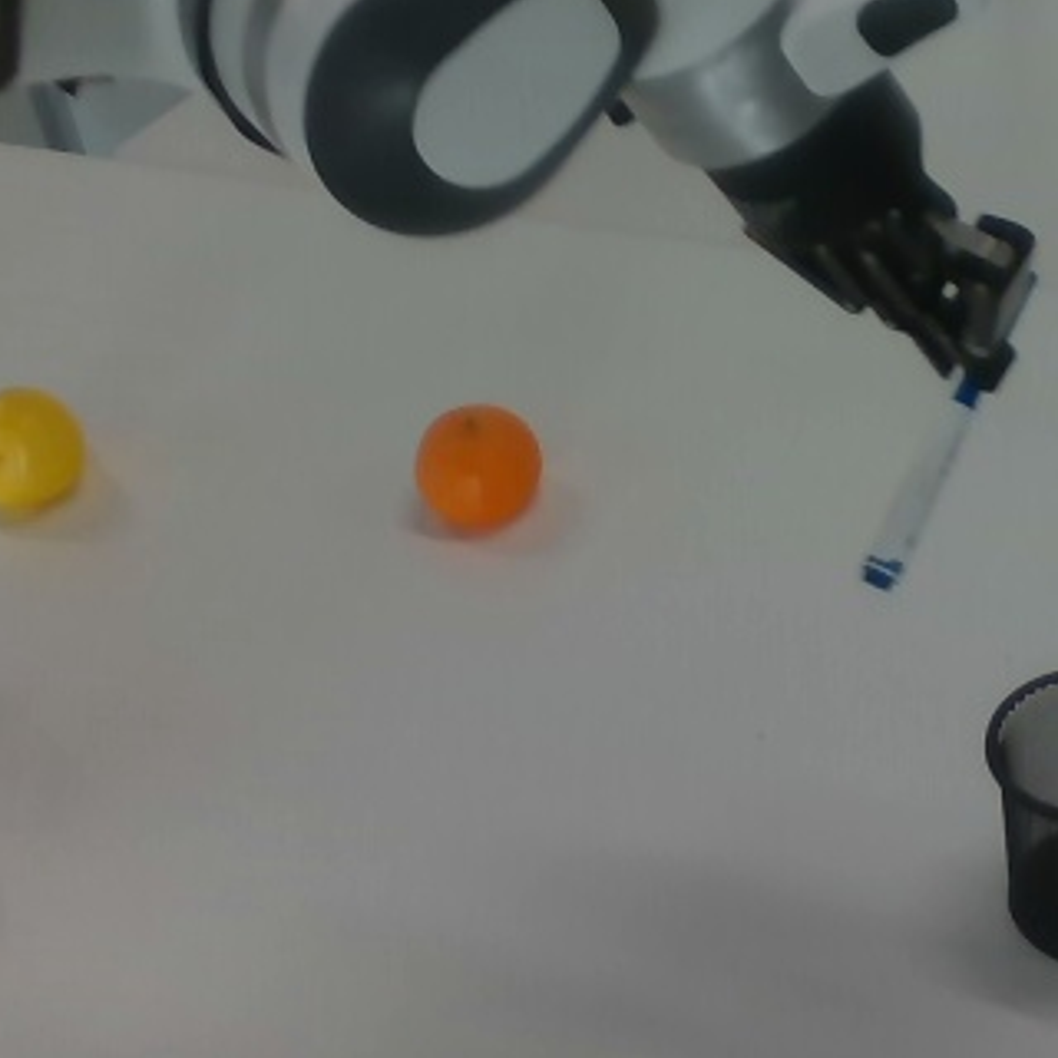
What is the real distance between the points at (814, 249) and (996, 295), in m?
0.074
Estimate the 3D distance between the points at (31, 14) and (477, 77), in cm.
15.3
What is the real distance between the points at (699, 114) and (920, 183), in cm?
9.8
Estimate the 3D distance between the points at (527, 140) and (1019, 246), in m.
0.207
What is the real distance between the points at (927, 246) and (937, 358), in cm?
10.2
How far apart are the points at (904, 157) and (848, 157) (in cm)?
2.7
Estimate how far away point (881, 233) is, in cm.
72.4
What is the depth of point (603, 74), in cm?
58.9
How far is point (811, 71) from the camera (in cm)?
64.3
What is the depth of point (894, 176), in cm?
69.6
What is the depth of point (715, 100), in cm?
64.4
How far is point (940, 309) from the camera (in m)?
0.758
